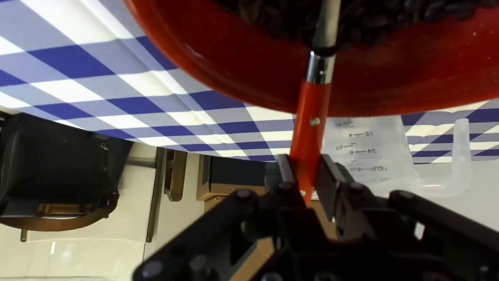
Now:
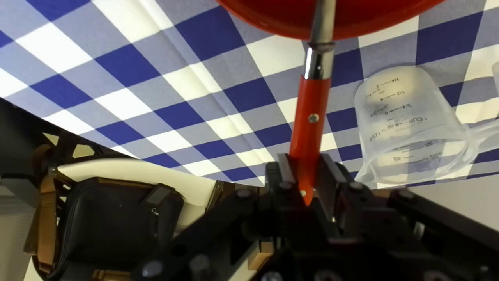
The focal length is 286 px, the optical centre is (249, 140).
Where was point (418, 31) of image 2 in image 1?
hidden
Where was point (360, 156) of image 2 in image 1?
hidden
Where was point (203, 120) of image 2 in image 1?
[163, 111]
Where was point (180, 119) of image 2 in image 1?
[137, 108]
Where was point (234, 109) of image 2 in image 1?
[199, 107]
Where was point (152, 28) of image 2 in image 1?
[106, 36]
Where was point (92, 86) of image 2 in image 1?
[26, 73]
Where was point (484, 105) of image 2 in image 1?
[435, 128]
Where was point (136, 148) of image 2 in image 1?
[84, 123]
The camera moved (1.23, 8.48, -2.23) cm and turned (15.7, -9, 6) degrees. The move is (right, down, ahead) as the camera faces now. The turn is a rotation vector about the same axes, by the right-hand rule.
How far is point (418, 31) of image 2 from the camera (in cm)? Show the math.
Same point in image 1: hidden, so can't triangulate
Estimated depth ≈ 23.3 cm
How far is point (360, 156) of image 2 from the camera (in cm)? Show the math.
Same point in image 1: hidden, so can't triangulate
Estimated depth ≈ 40.8 cm
